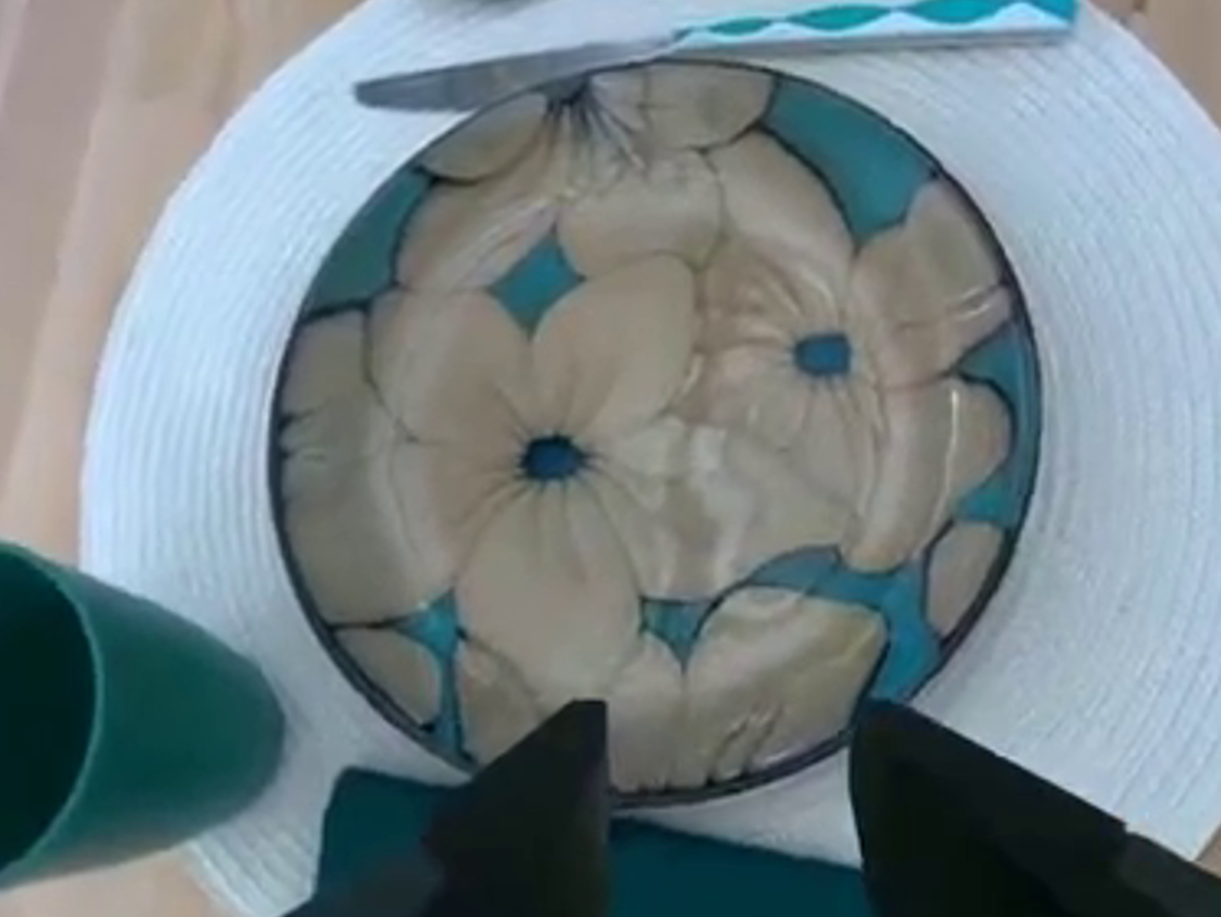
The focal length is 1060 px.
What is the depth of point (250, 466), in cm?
33.7
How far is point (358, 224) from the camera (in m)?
0.319
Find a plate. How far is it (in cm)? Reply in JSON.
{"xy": [653, 411], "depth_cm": 30.6}
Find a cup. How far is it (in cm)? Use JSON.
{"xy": [27, 725], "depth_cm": 28.5}
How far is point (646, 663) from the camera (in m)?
0.289
